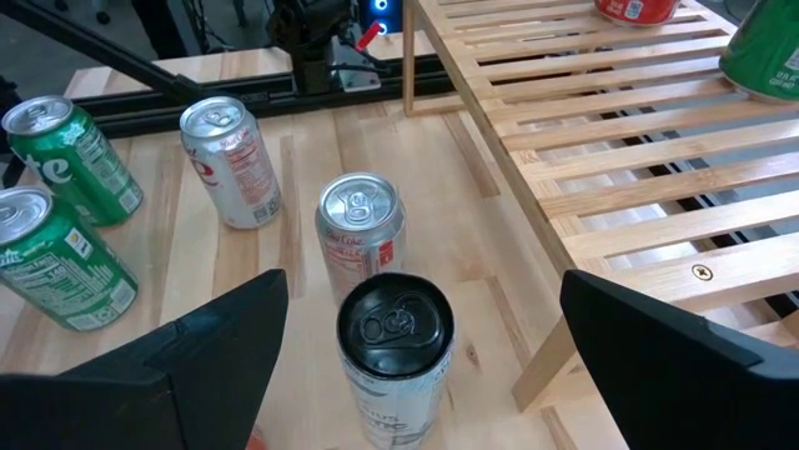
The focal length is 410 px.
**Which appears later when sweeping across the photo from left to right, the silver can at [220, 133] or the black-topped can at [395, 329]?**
the black-topped can

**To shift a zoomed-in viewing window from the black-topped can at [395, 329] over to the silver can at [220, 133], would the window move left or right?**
left

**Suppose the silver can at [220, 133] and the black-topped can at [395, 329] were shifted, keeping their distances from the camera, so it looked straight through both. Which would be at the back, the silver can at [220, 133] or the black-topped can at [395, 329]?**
the silver can

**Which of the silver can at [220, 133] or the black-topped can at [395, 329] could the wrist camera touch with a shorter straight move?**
the black-topped can

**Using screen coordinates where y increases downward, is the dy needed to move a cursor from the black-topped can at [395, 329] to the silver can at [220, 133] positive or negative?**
negative

